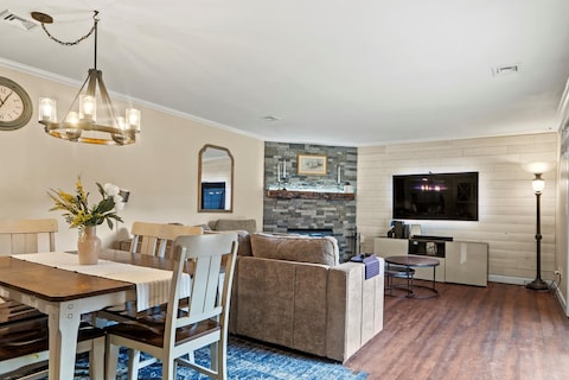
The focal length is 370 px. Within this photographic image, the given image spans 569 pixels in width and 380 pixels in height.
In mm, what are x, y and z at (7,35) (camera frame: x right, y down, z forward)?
(-2118, -1184, 3022)

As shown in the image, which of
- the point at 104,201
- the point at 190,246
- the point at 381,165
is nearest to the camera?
the point at 190,246

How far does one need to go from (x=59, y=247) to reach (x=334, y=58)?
3309 millimetres

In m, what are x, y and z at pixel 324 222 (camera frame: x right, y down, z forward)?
(0.76, 0.62, 6.91)

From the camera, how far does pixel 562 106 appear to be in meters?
4.08

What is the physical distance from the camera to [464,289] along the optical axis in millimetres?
5255

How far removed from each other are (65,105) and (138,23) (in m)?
1.83

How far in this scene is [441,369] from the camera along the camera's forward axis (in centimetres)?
259

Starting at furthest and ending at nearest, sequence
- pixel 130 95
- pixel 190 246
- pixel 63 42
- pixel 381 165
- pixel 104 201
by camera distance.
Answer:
1. pixel 381 165
2. pixel 130 95
3. pixel 63 42
4. pixel 104 201
5. pixel 190 246

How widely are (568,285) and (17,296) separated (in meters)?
4.93

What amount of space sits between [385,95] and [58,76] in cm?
340

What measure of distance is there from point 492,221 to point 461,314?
2.43 metres

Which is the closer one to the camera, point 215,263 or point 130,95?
point 215,263

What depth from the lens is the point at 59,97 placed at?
13.0 feet

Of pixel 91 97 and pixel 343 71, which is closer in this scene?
pixel 91 97

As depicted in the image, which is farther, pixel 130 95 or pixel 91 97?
pixel 130 95

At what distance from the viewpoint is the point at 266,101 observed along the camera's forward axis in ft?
14.7

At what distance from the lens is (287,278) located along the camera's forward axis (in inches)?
114

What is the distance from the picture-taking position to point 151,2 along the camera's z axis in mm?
2441

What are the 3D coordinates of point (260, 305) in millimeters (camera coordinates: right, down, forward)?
(-195, 963, 3054)

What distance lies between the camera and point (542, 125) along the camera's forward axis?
512 cm

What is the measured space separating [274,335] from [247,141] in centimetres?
395

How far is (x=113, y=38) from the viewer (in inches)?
118
